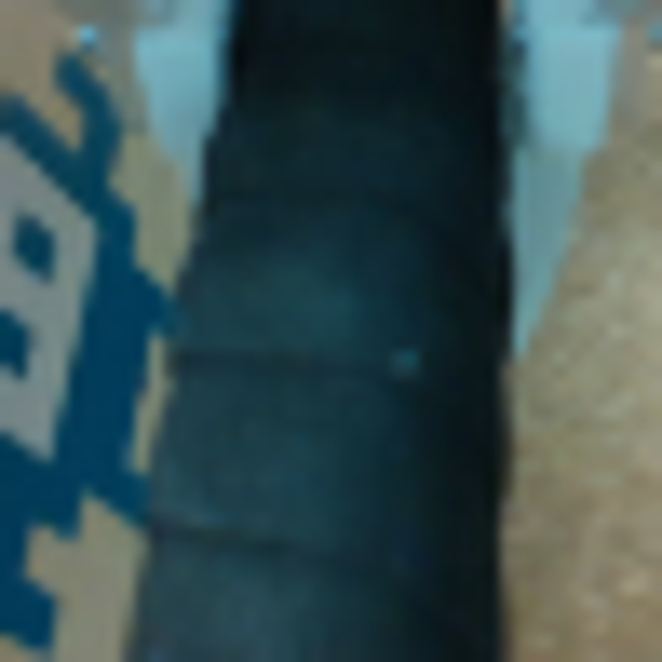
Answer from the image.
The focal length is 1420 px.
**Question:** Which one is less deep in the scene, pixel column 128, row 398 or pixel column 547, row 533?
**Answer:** pixel column 128, row 398

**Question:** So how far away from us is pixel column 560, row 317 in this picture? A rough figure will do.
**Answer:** 0.29 meters

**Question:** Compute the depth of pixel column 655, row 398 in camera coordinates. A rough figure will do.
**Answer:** 0.27 meters

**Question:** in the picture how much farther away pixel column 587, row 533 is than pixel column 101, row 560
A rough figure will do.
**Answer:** 0.05 meters

